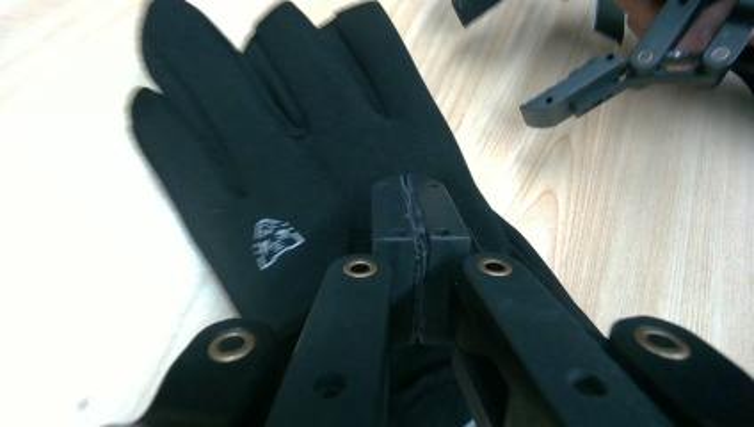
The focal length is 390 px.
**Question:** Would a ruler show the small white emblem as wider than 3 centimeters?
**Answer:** no

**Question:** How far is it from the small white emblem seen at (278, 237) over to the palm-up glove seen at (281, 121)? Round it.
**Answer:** I get 6 centimeters.

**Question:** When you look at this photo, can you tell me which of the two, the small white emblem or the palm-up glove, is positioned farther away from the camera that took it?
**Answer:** The palm-up glove is more distant.

